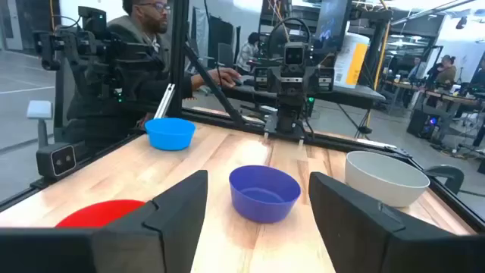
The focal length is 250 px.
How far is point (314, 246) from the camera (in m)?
0.353
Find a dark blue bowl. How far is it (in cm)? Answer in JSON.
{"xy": [265, 189], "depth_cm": 45.8}
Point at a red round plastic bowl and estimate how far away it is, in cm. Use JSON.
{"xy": [98, 214], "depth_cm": 29.5}
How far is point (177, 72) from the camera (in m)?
0.762
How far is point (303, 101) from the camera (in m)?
0.717
